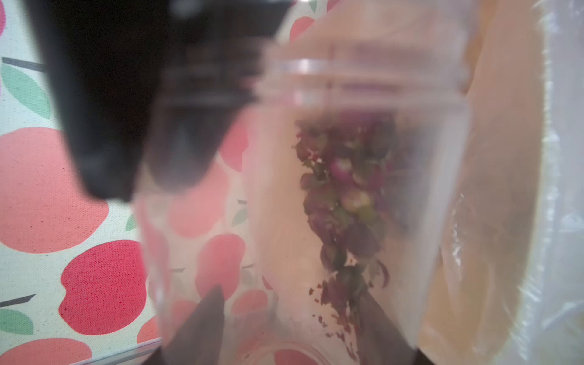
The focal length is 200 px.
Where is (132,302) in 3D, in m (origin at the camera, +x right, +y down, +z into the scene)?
(-0.319, 0.237, 0.419)

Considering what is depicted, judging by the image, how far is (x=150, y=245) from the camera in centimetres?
40.7

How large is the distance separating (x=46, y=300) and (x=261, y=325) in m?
0.367

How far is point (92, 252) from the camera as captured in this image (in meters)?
0.364

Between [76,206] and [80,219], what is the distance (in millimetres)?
23

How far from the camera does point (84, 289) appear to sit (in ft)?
1.212

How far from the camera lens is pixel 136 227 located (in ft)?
1.294

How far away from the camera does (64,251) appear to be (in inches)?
13.48

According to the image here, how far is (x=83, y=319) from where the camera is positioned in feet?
1.238

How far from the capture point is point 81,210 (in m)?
0.344

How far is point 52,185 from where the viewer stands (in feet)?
1.046

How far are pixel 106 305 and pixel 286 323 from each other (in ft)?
1.164

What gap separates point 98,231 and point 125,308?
16.6 centimetres

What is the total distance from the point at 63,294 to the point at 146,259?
0.124m

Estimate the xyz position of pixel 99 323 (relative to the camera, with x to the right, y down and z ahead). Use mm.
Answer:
(-364, 262, 395)

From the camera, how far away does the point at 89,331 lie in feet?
1.269

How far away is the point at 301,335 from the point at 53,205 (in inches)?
18.02

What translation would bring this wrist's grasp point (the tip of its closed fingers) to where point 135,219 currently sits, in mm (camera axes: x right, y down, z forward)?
(-292, 22, 295)

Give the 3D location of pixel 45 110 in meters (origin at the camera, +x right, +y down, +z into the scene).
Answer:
(-0.356, -0.094, 0.299)
